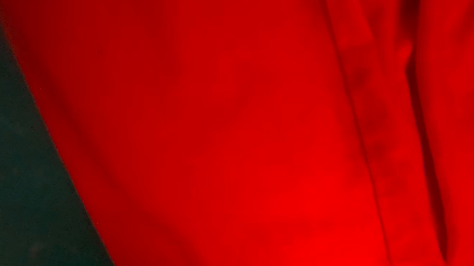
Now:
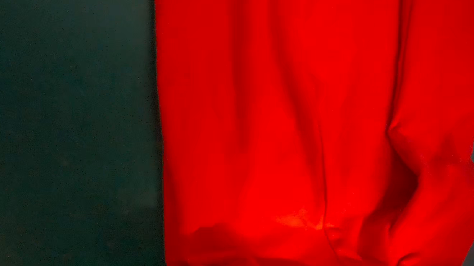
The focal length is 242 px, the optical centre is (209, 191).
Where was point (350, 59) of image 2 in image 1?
out of view
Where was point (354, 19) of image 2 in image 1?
out of view
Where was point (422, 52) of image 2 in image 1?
out of view
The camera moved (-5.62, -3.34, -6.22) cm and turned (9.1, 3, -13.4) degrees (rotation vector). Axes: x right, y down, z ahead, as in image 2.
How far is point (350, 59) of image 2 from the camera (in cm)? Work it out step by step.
Match in image 1: out of view, so can't triangulate
Estimated depth ≈ 14.8 cm
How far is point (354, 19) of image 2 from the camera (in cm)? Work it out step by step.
Match in image 1: out of view, so can't triangulate
Estimated depth ≈ 14.5 cm
